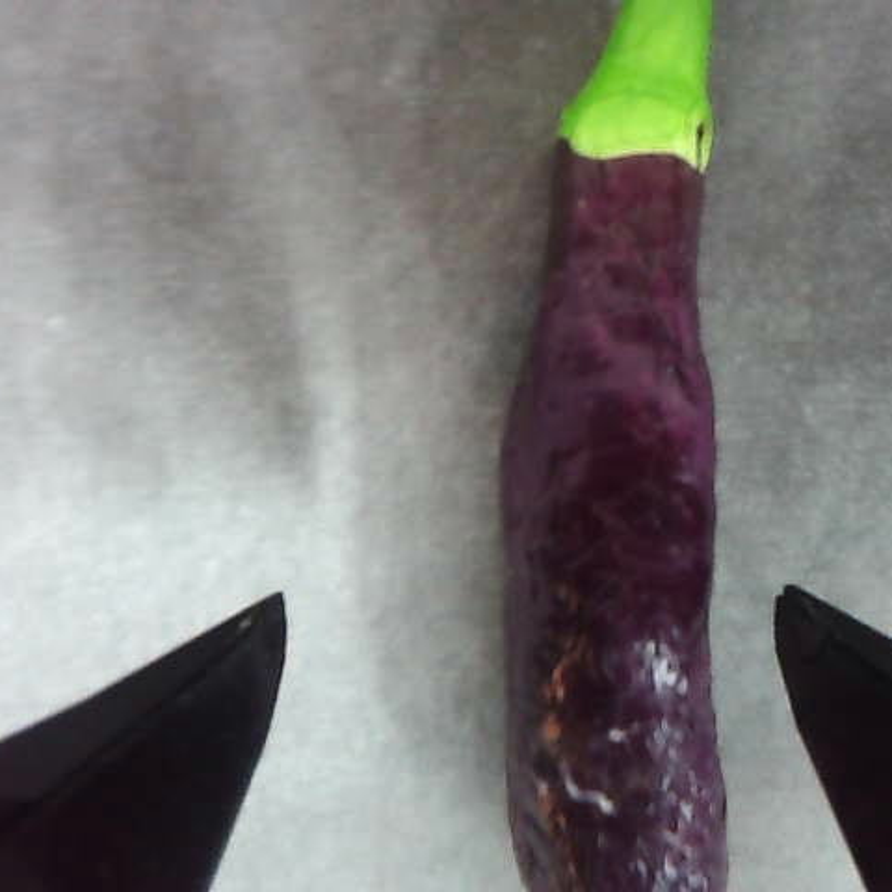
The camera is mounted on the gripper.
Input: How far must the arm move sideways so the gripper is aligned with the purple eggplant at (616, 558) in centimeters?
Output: right: 1.2
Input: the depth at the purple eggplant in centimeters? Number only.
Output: 12.2
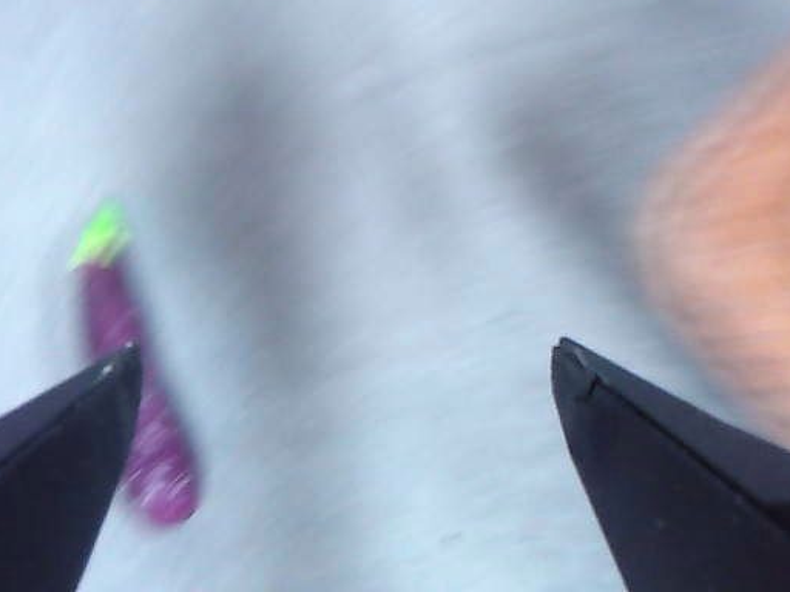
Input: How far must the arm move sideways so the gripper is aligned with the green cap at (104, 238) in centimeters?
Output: left: 14.5
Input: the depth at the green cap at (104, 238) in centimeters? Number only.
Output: 41.4
